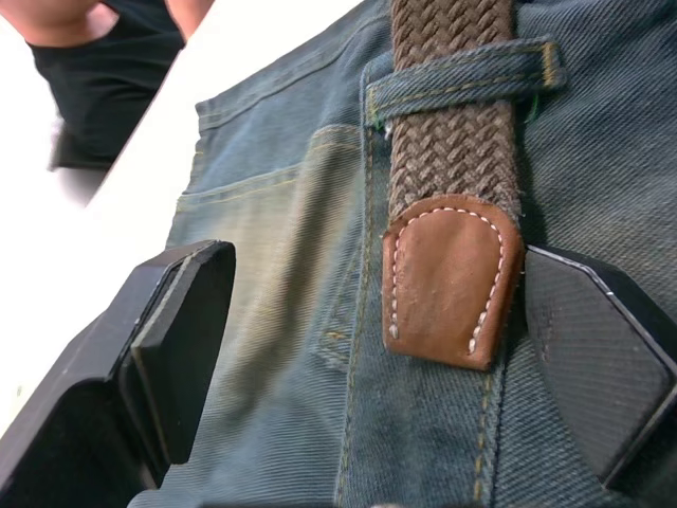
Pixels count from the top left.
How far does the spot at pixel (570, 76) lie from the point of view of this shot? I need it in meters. 0.101 meters, roughly.
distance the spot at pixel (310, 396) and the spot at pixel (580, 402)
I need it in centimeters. ~7.7 centimeters
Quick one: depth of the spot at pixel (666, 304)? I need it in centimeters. Its depth is about 8.2 centimeters.
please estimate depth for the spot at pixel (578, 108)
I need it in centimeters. 9.9 centimeters from the camera.
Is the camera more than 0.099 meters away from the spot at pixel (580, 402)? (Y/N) N
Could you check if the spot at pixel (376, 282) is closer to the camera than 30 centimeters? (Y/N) Y
